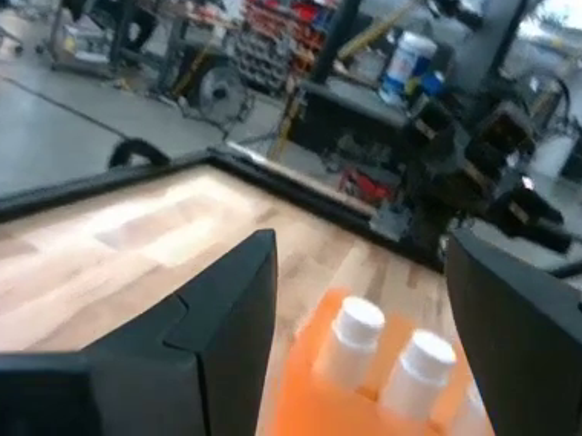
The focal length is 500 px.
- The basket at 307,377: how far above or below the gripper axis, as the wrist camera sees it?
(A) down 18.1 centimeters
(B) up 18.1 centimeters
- A
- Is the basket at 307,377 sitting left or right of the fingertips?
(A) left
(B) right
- A
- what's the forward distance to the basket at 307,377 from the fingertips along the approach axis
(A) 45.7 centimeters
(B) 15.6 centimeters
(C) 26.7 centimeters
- B
